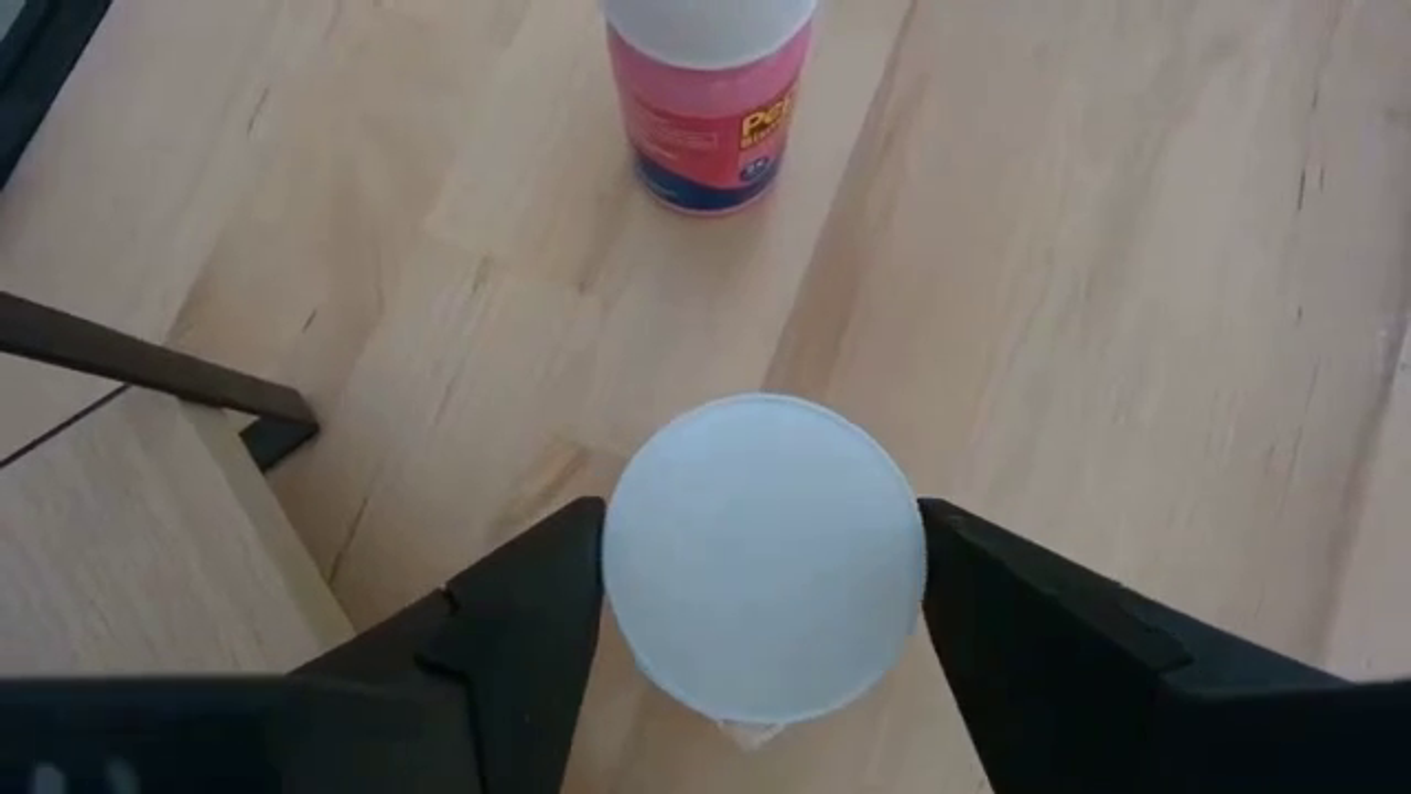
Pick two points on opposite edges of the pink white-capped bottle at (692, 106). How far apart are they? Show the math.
Physical size ≈ 3.3 cm
Edges: (622, 106), (792, 106)
Size in the image = 792 − 622 = 170 px
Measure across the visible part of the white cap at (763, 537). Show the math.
Physical size ≈ 4.4 cm
Edges: (763, 395), (763, 722)
Size in the image = 722 − 395 = 327 px
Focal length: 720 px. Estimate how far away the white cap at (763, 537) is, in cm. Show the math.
Distance from the camera = focal length × physical size ÷ size in the image = 720 × 4.4 ÷ 327 = 9.7 cm
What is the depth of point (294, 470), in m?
0.165
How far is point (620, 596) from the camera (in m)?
0.098
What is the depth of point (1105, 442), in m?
0.166
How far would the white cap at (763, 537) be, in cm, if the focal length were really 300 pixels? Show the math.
Distance from the camera = focal length × physical size ÷ size in the image = 300 × 4.4 ÷ 327 = 4.0 cm
